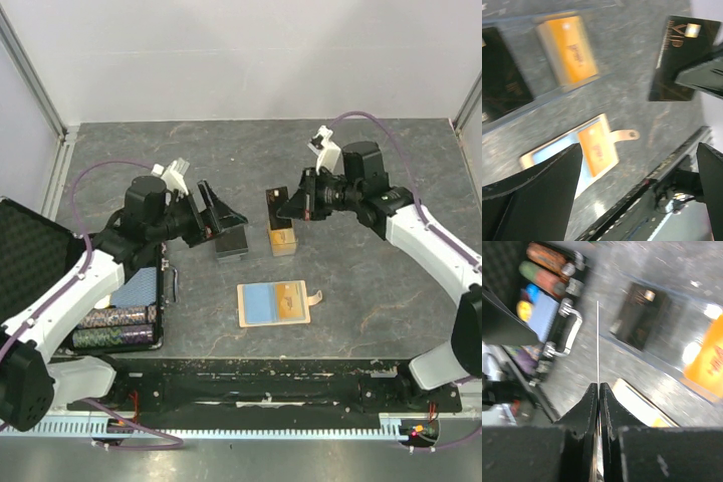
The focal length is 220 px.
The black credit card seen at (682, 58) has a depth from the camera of 192 mm.
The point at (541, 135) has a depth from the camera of 327 mm.
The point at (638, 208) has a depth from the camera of 481 mm.
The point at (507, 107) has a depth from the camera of 258 mm.
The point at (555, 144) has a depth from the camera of 336 mm.
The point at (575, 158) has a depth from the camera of 137 mm.
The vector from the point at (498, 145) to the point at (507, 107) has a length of 60 mm.
